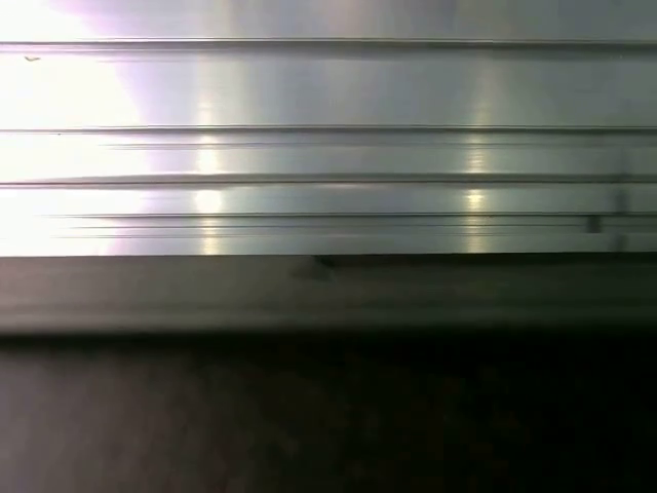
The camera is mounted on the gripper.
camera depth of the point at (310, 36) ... 17.8 cm
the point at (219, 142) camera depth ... 19.0 cm
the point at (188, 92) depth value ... 18.3 cm
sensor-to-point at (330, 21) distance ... 17.7 cm
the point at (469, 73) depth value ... 18.2 cm
